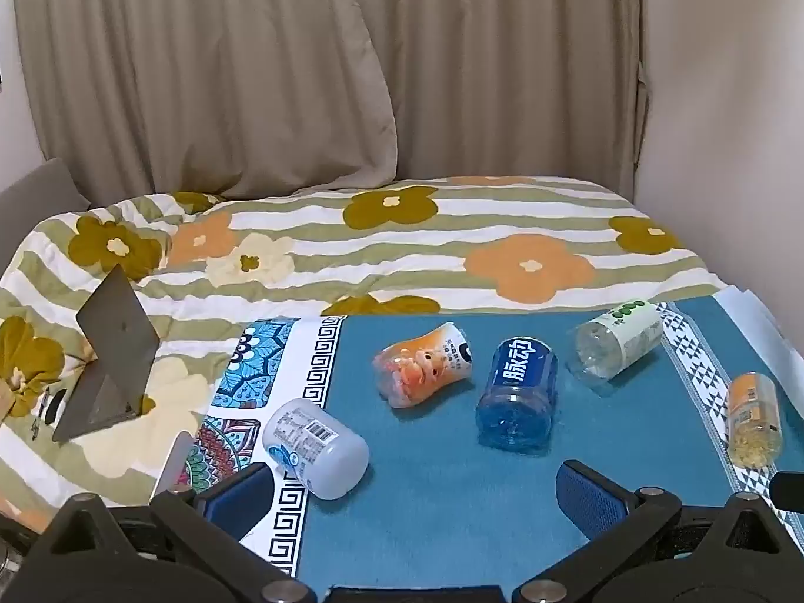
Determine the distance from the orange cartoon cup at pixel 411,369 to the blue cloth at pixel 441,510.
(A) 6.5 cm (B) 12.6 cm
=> (B)
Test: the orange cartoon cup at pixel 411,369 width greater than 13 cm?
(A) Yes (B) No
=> (B)
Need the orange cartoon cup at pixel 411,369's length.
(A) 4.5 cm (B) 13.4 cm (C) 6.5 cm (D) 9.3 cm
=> (D)
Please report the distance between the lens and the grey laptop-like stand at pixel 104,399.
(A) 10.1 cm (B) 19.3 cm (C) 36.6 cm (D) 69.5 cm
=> (D)
